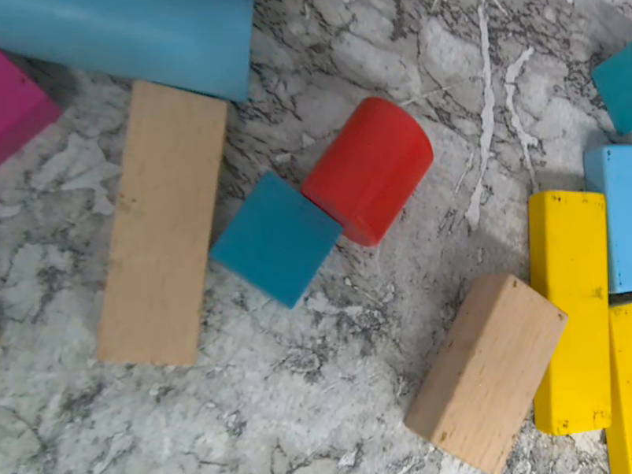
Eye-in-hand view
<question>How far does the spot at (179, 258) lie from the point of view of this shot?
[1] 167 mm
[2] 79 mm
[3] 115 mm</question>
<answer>[1] 167 mm</answer>
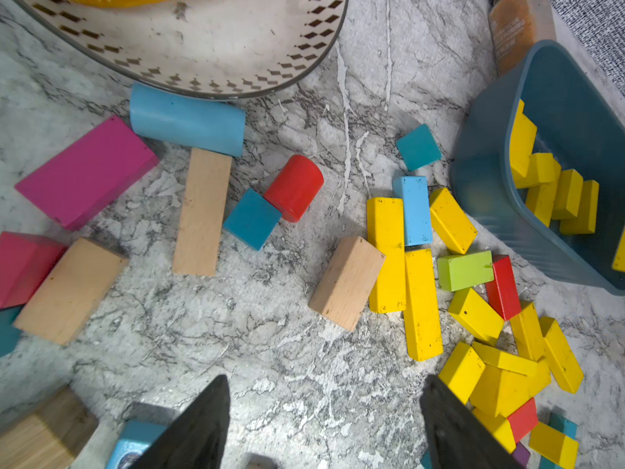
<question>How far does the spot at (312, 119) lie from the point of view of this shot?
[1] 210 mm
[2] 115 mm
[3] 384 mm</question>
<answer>[1] 210 mm</answer>
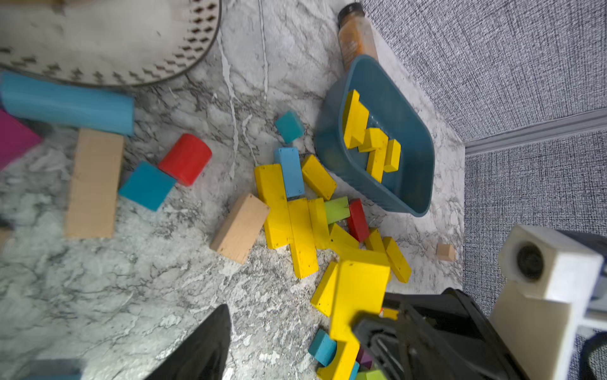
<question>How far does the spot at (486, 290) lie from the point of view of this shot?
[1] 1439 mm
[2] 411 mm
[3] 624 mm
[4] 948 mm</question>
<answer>[3] 624 mm</answer>
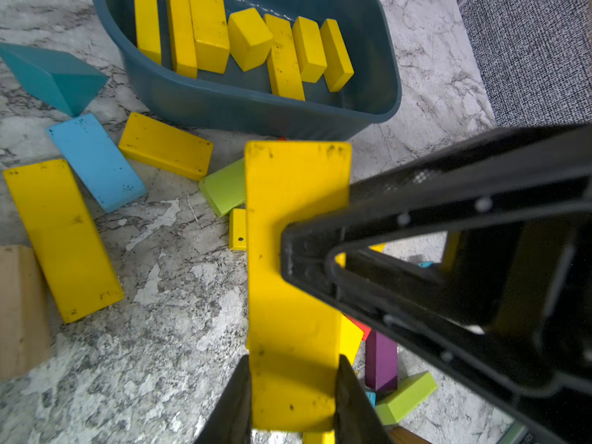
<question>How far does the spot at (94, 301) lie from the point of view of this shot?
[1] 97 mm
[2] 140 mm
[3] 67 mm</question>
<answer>[2] 140 mm</answer>
